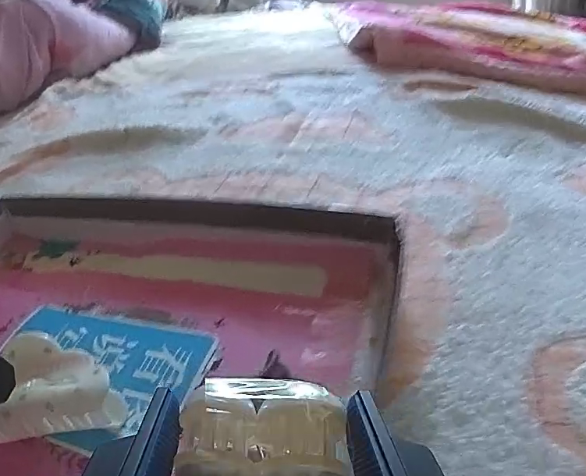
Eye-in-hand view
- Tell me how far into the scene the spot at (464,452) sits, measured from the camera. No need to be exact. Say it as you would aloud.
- Seven inches
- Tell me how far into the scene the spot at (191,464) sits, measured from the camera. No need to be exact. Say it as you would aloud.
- Four inches
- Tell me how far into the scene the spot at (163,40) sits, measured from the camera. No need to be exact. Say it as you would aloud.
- Forty-six inches
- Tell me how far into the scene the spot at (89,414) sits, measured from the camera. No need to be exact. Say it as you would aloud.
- Seven inches
